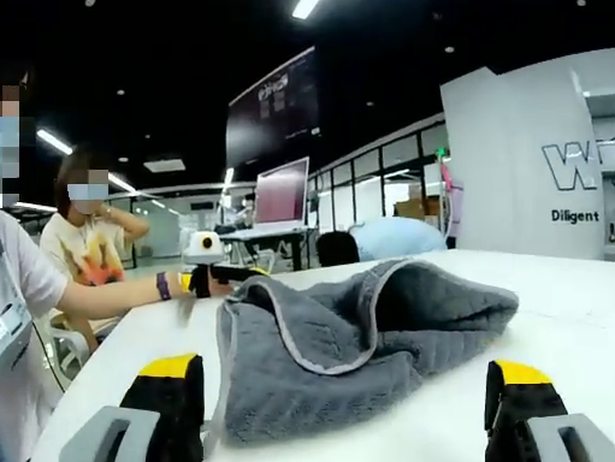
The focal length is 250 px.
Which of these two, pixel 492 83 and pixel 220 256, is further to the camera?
pixel 492 83

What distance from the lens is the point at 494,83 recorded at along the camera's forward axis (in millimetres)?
1807

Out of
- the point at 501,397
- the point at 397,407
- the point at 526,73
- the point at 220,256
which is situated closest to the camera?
the point at 501,397

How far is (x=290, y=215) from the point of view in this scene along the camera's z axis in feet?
2.934

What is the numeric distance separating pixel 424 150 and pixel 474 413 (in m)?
4.062

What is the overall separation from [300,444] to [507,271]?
2.114 ft

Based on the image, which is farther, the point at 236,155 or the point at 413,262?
the point at 236,155

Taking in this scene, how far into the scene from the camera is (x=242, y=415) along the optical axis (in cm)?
12.4

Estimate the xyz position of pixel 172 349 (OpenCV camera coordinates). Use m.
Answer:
(-0.172, 0.141, 0.262)

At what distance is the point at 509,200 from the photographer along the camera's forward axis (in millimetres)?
1862

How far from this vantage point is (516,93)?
65.35 inches

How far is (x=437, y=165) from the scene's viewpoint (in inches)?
132.07

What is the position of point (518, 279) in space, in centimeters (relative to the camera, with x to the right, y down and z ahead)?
(45.8, 10.1, 41.6)

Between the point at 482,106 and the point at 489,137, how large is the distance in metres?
0.369

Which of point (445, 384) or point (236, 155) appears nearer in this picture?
point (445, 384)

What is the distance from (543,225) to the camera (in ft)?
5.331

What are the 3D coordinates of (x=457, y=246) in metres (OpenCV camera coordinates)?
(1.597, 0.144, 2.404)

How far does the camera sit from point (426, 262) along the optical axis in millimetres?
200

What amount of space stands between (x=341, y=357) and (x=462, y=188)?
8.882ft

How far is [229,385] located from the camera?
15.1 cm

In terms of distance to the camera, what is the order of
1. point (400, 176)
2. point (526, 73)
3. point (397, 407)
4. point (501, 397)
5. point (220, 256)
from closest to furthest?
point (501, 397) → point (397, 407) → point (220, 256) → point (526, 73) → point (400, 176)

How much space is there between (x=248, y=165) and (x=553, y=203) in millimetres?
2491

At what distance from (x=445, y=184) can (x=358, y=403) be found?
2653 mm
